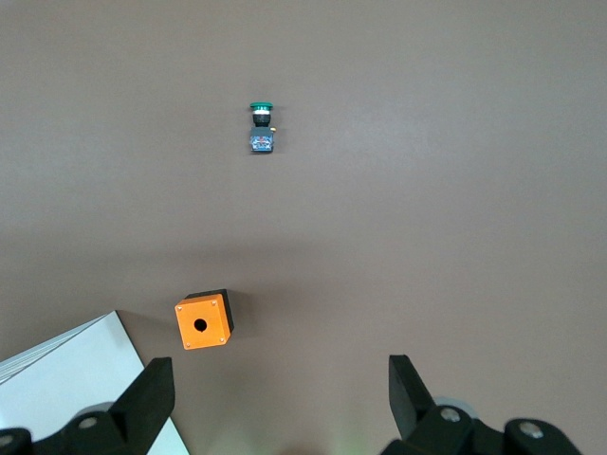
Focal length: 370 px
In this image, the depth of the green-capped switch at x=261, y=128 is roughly 59.3 centimetres.
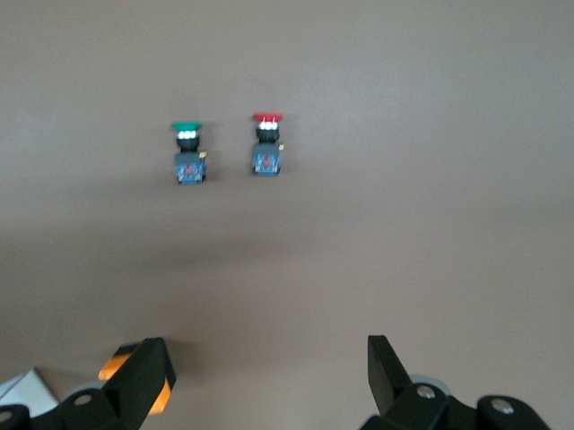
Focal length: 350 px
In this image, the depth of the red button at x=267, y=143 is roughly 44.9 centimetres.
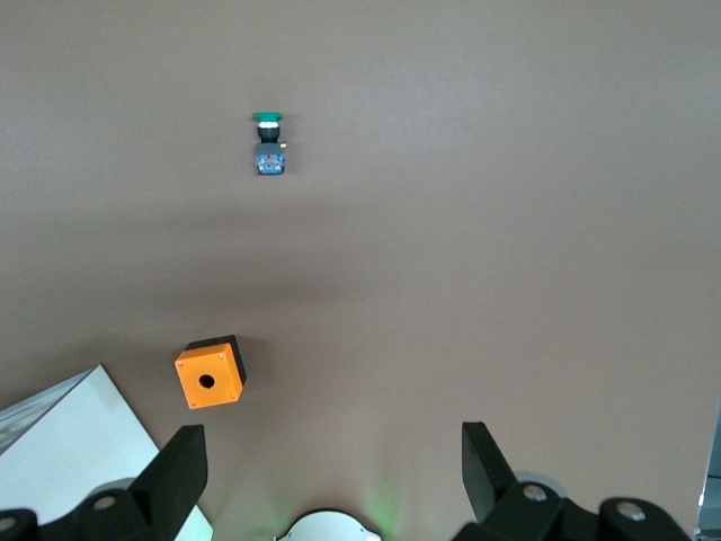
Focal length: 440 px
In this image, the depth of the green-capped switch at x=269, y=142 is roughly 57.4 centimetres.
